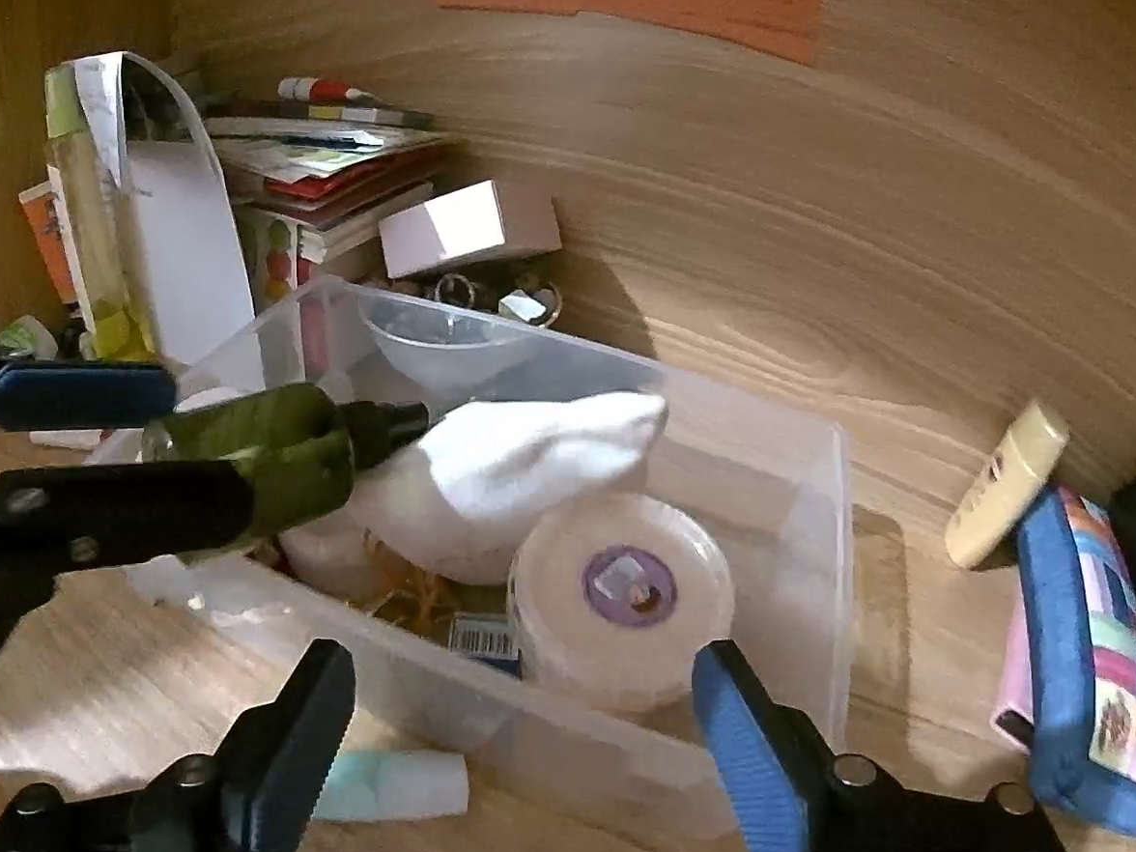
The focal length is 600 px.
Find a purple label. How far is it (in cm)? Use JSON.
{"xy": [627, 605], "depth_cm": 16.4}
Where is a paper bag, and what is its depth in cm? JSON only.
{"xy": [178, 247], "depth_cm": 27.1}
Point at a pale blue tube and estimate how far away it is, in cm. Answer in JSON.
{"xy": [395, 788], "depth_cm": 17.0}
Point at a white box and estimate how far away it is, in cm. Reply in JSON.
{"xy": [468, 228], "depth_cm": 25.8}
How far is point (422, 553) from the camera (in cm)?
19.6
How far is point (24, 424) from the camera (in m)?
0.112
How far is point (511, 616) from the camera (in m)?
0.167
